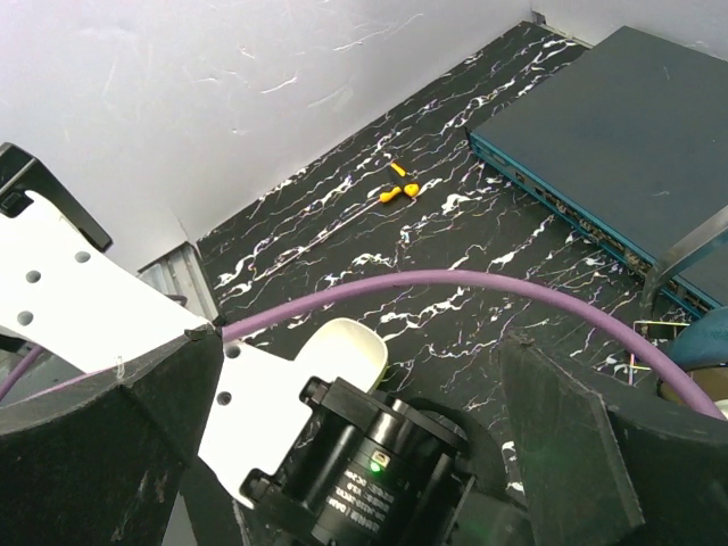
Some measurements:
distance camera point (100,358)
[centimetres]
about 22.1 cm
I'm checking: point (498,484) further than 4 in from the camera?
yep
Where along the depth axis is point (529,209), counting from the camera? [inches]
about 25.0 in
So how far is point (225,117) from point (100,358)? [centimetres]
about 58.6 cm
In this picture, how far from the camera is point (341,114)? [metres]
about 0.826 m
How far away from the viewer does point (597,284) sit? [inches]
about 21.5 in
